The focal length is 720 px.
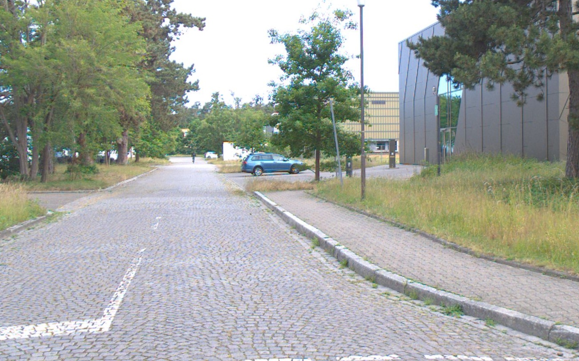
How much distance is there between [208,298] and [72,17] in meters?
25.5

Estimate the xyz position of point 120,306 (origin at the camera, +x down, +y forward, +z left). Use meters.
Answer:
(1.23, 7.54, 1.73)

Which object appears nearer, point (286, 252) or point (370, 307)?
point (370, 307)

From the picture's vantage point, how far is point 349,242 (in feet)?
39.1

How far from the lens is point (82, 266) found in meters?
10.2

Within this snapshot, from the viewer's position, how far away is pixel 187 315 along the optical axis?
23.1 ft

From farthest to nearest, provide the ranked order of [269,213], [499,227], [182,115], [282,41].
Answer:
1. [182,115]
2. [282,41]
3. [269,213]
4. [499,227]

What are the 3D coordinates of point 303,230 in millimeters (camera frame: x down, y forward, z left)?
(1004, 15075, -297)

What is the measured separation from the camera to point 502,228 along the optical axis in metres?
10.9

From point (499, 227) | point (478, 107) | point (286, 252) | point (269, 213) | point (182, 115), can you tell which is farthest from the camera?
point (182, 115)

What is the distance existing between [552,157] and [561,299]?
95.3 ft

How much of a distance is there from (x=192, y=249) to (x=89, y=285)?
10.1 ft

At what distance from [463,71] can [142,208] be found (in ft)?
32.3

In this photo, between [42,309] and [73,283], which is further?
[73,283]

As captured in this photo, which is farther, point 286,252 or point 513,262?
point 286,252

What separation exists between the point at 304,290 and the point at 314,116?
2057 cm

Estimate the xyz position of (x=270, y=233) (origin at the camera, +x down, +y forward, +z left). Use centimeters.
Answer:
(102, 1476, 39)

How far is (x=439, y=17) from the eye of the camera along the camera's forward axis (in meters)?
22.0

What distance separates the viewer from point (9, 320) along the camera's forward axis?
7.21 m

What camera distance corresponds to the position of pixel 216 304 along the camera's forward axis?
7.56 m

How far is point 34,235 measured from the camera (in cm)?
1581

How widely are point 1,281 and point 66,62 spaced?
21.8 metres

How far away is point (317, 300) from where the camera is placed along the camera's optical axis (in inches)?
309
